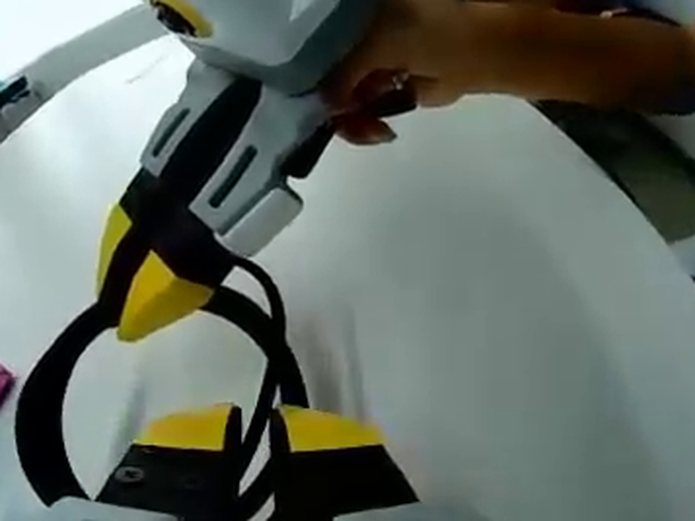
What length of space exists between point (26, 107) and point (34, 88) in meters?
0.26

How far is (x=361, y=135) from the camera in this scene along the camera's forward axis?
18.3 cm

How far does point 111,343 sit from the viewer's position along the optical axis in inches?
8.88

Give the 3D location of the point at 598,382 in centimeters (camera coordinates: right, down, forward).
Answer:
(11.0, 5.4, 14.9)

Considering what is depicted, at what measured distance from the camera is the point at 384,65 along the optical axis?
0.504 ft

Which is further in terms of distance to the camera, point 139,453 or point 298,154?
point 298,154

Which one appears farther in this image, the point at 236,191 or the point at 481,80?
the point at 481,80

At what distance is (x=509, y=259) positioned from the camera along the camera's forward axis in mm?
209

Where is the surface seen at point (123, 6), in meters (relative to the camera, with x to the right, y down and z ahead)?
(-1.081, -1.274, 1.558)

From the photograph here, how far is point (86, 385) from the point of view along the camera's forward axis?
20.3 centimetres

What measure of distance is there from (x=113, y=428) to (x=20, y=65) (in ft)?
8.19

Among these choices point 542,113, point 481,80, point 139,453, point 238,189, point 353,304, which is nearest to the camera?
point 139,453

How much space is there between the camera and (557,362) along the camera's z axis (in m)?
0.16

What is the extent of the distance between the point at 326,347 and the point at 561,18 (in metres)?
0.20

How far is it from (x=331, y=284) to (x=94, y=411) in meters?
0.15

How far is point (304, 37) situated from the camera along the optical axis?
112 millimetres

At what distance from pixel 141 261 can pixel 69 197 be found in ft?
1.13

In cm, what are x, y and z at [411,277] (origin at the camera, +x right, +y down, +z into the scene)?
(3.4, 0.9, 21.7)

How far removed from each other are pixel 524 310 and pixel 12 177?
32.03 inches

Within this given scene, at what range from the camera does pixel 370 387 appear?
17.7cm

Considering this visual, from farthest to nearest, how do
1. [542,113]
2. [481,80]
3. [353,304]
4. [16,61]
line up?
1. [16,61]
2. [542,113]
3. [353,304]
4. [481,80]

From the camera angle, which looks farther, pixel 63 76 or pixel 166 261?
pixel 63 76

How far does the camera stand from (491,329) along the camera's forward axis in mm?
183
